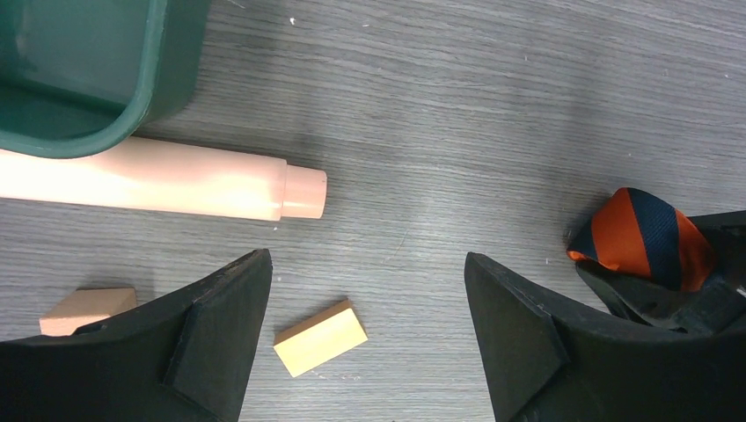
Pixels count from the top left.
To slide the wooden block at (x=330, y=333) until it touches the peach cylinder at (x=149, y=175), which way, left or right, must the wooden block at (x=330, y=333) be pushed as seen in the image?
[A] right
[B] left
B
If the peach cylinder at (x=149, y=175) is towed to the left on screen, is it being pulled toward the wooden block at (x=330, y=333)?
[A] no
[B] yes
A
With y growing downward, would a filter keeping objects whose y is smaller than the y of the peach cylinder at (x=149, y=175) keep the wooden block at (x=330, y=333)?
[A] yes
[B] no
B
With y measured upward from the image's bottom edge, is the y of the wooden block at (x=330, y=333) greater than the y of the peach cylinder at (x=149, y=175)?
[A] no
[B] yes
A
